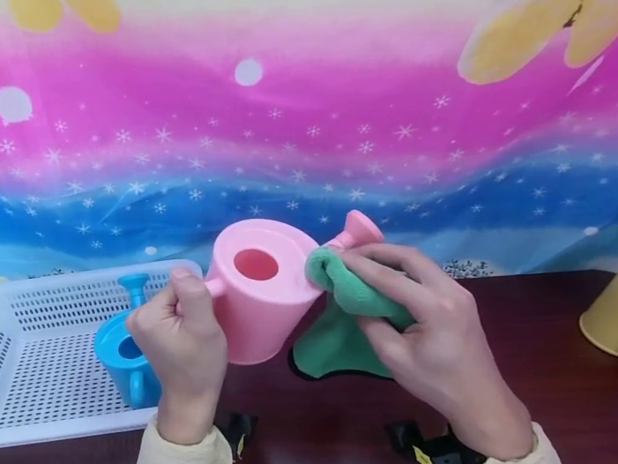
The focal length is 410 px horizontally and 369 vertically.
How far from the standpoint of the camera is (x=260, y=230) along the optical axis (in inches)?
13.22

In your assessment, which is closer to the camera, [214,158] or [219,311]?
[219,311]

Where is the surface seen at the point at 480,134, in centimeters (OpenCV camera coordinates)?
(17.2, -11.0, 48.9)

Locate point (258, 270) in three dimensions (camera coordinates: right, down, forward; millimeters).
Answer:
(-37, 32, 311)

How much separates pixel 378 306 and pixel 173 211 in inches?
13.72

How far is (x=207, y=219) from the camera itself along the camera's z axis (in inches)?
22.74

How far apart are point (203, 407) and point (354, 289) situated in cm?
14.5

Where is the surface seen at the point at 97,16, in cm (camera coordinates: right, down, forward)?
(-19.4, -22.4, 36.9)

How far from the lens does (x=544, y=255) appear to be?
704 millimetres

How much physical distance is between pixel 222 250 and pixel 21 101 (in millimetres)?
300

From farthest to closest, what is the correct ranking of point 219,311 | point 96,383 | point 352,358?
1. point 96,383
2. point 352,358
3. point 219,311

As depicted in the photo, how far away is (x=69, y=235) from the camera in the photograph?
0.51 m

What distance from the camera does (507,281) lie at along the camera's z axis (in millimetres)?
781

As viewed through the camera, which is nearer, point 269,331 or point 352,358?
point 269,331

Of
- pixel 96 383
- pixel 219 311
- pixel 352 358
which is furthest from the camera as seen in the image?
pixel 96 383

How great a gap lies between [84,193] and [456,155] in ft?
1.42

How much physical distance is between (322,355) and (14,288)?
47.6 cm

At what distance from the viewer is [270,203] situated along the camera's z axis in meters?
0.56

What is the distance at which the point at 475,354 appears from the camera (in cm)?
29.3

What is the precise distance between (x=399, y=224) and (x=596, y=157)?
0.780ft

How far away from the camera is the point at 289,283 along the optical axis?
1.025ft

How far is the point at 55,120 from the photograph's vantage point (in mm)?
426
